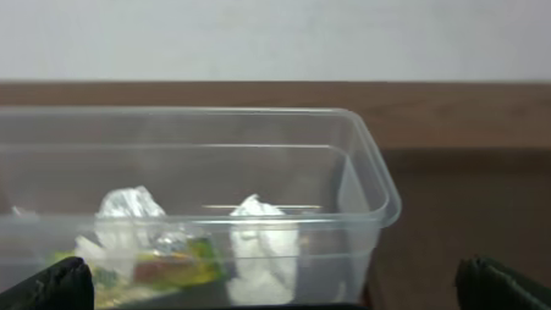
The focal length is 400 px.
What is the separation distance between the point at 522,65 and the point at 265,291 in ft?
1.94

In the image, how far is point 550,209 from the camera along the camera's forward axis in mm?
374

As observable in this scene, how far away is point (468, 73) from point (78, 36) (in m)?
0.61

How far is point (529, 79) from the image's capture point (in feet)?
2.11

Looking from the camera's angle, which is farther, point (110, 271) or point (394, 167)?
point (394, 167)

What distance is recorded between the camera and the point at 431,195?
38.6cm

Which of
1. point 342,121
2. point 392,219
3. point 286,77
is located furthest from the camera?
point 286,77

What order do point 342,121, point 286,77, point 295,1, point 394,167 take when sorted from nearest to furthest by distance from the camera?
point 342,121 → point 394,167 → point 295,1 → point 286,77

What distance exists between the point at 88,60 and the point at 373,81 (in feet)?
1.46

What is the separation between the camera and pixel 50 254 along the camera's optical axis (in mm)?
231

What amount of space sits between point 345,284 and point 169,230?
12.2 centimetres

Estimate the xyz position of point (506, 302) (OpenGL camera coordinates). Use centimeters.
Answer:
(4.3, -2.7, -7.5)

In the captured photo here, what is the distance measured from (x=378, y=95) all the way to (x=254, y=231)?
1.356 feet

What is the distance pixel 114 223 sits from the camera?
0.22 meters

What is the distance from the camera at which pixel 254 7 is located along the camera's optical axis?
56.2 cm

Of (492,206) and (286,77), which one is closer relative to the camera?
(492,206)

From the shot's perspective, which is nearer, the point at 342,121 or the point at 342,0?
the point at 342,121

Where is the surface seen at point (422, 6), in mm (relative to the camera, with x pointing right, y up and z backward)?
(214, 218, -571)

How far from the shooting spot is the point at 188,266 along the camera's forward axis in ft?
0.81

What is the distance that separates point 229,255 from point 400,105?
0.40 metres

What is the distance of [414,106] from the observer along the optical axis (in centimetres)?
55.7

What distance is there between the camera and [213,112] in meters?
0.32

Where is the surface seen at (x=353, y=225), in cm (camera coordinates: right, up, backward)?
(4.3, -3.9, -22.3)
